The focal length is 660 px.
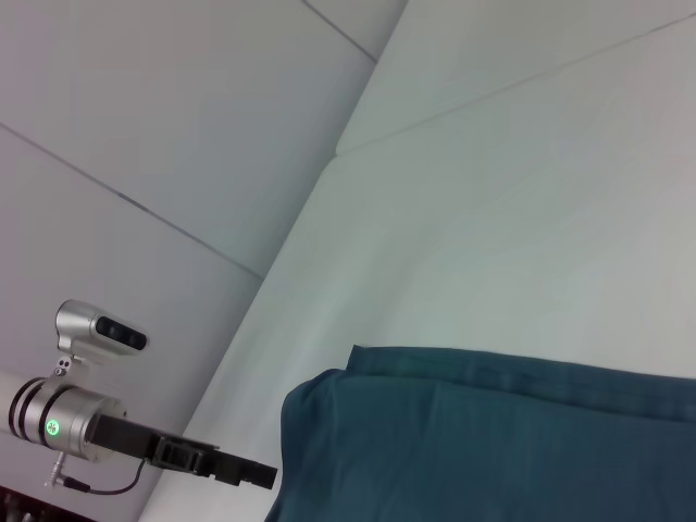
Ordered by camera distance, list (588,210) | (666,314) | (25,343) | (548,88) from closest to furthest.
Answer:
1. (666,314)
2. (588,210)
3. (548,88)
4. (25,343)

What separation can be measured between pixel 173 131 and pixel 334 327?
20.68 inches

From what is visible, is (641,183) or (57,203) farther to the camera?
(57,203)

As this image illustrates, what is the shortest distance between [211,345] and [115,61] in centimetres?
47.7

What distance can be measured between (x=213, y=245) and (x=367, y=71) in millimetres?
408

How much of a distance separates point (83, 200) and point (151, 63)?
0.783ft

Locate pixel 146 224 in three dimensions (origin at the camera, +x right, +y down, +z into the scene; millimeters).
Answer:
(-335, -65, 1069)

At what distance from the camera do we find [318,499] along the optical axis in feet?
1.768

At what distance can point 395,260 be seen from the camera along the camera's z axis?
66.7cm

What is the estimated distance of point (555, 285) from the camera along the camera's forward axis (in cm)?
44.5

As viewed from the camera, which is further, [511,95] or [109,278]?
[109,278]

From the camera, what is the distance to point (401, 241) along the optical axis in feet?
2.212

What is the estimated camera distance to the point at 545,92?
1.919ft

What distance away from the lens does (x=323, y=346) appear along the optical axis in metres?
0.715

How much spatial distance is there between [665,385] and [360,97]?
2.983 ft

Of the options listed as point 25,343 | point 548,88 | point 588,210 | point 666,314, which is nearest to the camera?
point 666,314

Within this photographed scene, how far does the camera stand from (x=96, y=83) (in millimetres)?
1013

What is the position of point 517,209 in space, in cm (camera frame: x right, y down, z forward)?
(13.1, -4.5, 52.9)

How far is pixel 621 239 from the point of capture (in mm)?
416

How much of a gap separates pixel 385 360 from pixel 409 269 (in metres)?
0.102

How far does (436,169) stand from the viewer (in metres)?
0.693

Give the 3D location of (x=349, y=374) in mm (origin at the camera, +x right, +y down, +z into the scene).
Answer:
(-4, 101, 608)

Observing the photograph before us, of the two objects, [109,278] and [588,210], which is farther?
[109,278]
